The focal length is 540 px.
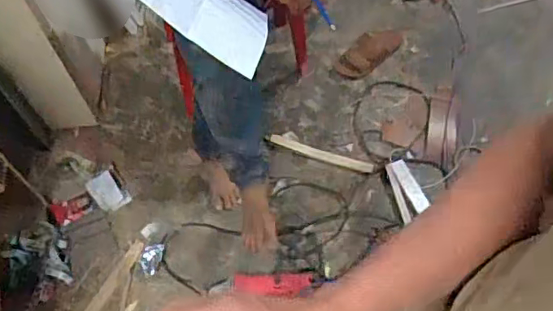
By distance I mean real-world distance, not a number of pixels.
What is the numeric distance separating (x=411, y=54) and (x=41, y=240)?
1266mm

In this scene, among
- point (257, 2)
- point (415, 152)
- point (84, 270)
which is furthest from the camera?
point (415, 152)

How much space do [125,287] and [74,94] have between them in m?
0.575

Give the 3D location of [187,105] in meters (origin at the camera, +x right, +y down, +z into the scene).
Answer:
(-0.276, -0.156, 1.664)

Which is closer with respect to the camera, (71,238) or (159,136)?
(71,238)

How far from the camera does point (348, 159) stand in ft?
5.273

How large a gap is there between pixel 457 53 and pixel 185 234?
3.417ft

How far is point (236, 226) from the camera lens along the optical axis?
5.012ft

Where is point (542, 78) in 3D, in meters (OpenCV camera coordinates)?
(0.830, -0.241, 1.698)

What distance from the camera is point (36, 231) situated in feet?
4.821

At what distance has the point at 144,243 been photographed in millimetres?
1499

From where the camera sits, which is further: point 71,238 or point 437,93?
point 437,93

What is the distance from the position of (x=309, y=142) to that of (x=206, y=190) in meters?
0.343

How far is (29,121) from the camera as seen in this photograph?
5.178ft

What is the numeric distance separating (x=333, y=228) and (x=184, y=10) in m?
0.776

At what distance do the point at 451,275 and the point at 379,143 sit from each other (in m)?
1.231

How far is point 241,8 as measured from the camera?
1.117 m

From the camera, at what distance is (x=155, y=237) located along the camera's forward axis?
1.516m

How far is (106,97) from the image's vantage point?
5.289ft

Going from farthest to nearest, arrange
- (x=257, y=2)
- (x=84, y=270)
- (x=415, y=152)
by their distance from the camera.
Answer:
1. (x=415, y=152)
2. (x=84, y=270)
3. (x=257, y=2)

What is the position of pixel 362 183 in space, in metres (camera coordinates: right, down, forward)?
(0.247, 0.082, 1.563)

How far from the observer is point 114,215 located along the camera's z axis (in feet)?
5.067
